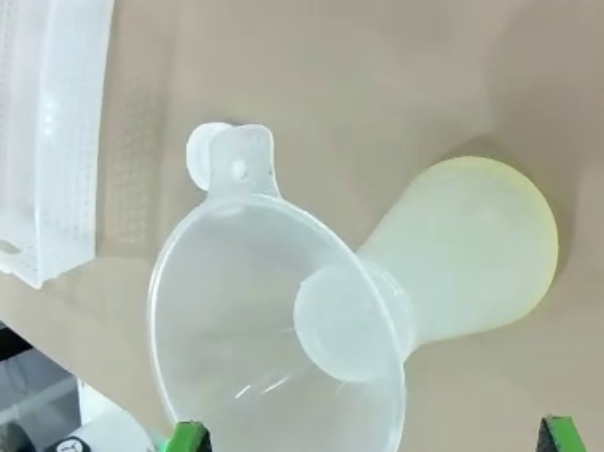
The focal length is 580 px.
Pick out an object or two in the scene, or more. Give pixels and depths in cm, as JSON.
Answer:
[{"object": "funnel", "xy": [281, 350], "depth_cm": 21.2}]

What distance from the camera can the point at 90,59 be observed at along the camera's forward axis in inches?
18.98

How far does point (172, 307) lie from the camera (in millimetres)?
189

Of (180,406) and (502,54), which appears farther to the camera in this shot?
(502,54)

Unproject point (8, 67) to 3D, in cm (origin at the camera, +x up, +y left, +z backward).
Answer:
(18.8, 34.2, -59.6)

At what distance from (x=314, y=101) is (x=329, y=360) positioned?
22.3cm

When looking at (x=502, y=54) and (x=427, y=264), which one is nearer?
(x=427, y=264)

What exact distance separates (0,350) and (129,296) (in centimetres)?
207.5

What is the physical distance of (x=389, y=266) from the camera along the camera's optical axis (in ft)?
0.684

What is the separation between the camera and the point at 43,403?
7.206 ft

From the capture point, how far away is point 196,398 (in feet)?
0.637

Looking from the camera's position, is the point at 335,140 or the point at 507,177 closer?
the point at 507,177

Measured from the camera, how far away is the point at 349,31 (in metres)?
0.364

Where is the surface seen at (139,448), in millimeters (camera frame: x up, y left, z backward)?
(-313, 240, -765)

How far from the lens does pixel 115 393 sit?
584 millimetres

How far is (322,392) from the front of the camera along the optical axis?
0.203 meters

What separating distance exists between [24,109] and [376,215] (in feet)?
1.460

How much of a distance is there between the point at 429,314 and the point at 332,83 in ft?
0.690
